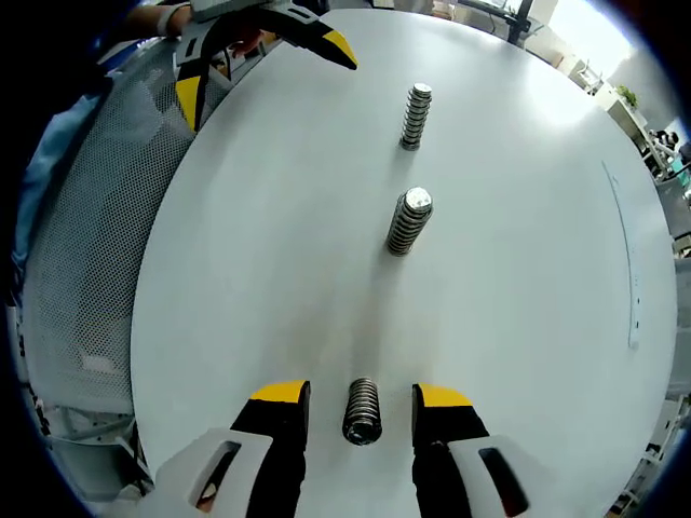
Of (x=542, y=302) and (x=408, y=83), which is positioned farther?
(x=408, y=83)

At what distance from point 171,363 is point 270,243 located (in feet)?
0.45

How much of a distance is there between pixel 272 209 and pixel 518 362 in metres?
0.21

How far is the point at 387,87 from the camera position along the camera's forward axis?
180mm

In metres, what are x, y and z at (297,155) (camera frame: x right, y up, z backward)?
(-0.047, 0.096, -0.163)

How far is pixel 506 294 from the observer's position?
139 mm

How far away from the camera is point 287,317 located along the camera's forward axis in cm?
14.0

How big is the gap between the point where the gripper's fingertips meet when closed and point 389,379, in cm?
1.8

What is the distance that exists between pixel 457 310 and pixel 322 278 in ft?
0.29

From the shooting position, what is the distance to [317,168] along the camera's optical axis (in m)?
0.16

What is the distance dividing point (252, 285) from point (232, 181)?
0.09 metres

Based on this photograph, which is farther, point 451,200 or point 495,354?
point 451,200

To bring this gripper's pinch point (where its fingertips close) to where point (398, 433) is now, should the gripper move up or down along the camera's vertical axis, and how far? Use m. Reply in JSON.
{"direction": "down", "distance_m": 0.043}

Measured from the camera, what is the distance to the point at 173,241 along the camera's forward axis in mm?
154

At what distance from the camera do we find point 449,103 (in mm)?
175

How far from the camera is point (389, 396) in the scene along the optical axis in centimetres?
12.9

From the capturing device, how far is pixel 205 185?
0.534 feet

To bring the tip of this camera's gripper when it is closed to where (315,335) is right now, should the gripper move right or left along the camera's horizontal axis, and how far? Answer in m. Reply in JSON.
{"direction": "left", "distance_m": 0.029}

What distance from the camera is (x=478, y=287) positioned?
14.0 centimetres

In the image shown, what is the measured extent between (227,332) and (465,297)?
0.17m

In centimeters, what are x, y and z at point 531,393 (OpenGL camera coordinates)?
(13.9, -9.4, -12.3)

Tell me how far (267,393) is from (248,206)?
0.13 metres

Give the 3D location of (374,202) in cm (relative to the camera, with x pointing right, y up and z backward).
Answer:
(1.3, 5.0, -15.3)

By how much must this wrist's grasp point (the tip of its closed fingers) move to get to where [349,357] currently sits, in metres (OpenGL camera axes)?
(-0.008, 0.011, -0.009)

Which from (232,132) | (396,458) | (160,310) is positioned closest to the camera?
(396,458)

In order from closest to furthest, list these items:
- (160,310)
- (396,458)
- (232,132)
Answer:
(396,458), (160,310), (232,132)
